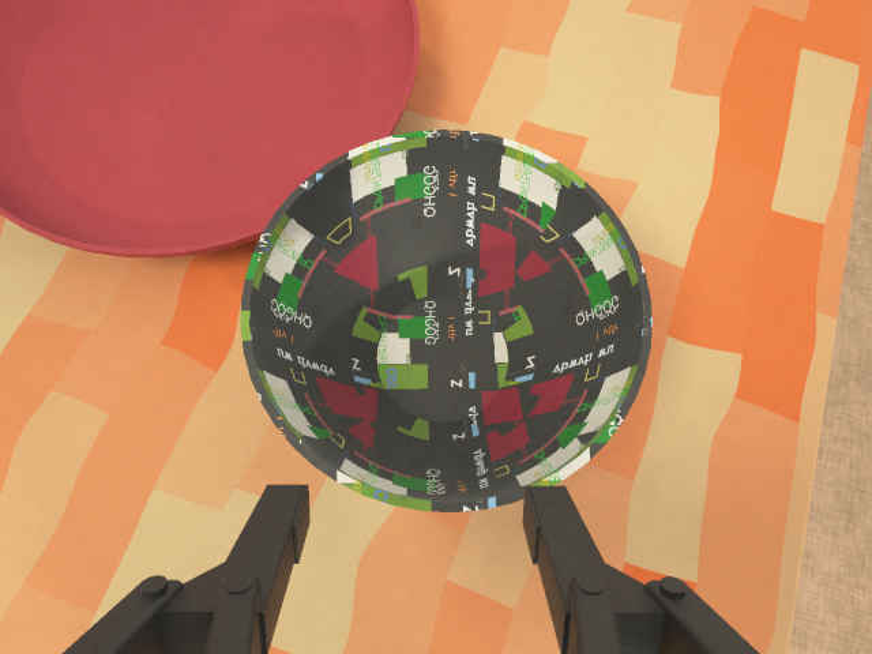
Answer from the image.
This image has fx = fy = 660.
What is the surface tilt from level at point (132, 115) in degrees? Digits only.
0
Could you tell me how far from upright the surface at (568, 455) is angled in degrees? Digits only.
17
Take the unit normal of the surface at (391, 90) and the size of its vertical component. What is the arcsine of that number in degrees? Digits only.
53
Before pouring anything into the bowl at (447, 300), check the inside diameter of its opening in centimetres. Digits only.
12.7
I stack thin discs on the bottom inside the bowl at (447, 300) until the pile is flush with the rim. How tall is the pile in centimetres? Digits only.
6.0
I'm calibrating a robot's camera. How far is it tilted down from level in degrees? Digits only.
70
